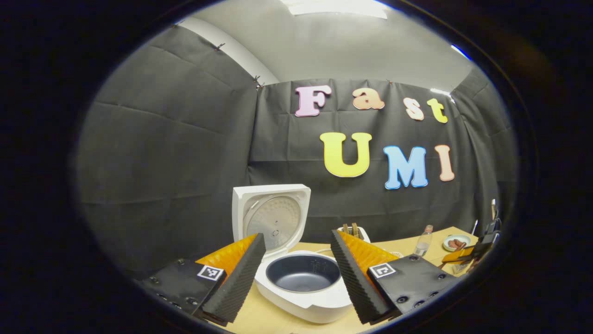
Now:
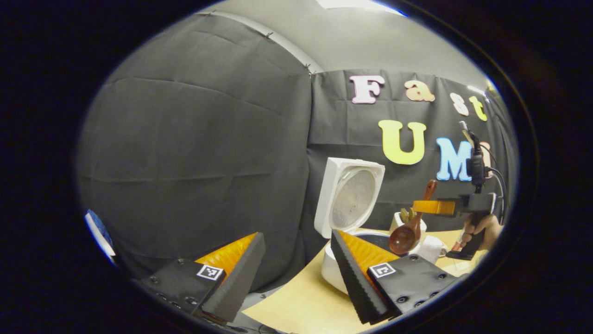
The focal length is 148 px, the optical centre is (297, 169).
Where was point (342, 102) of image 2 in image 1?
[285, 116]
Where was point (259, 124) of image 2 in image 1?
[195, 144]
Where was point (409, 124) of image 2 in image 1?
[353, 135]
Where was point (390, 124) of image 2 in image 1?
[332, 137]
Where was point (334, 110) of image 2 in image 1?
[276, 124]
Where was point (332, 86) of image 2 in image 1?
[277, 99]
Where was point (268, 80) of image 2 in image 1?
[207, 97]
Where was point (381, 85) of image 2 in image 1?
[327, 95]
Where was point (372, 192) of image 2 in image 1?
[298, 215]
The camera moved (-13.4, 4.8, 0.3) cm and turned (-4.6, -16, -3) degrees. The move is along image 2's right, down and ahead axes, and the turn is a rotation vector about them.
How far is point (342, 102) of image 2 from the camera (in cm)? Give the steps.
Same point in image 1: (285, 116)
Lens distortion: too large to triangulate
Depth by eye ≈ 104.2 cm
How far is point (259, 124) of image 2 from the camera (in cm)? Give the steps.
Same point in image 1: (195, 144)
Lens distortion: too large to triangulate
Depth by eye ≈ 75.2 cm
